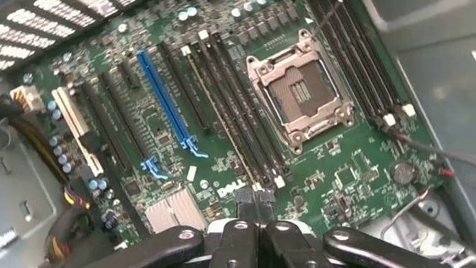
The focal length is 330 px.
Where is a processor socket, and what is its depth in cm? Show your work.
Position in the image: (298, 86)
Opposite edges: (280, 52), (322, 131)
Size in pixels = sqrt((322 - 280)^2 + (131 - 52)^2) = 89 px
Real size ≈ 8.4 cm
Depth = focal length * real size / size in pixels = 330 * 8.4 / 89 = 31.1 cm
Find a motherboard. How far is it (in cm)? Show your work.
Position in the image: (251, 78)
Opposite edges: (95, 200), (373, 27)
Size in pixels = sqrt((373 - 95)^2 + (200 - 27)^2) = 327 px
Real size ≈ 31.0 cm
Depth = focal length * real size / size in pixels = 330 * 31.0 / 327 = 31.3 cm
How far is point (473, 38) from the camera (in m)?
0.21
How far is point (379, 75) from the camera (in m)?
0.32
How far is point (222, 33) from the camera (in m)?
0.31
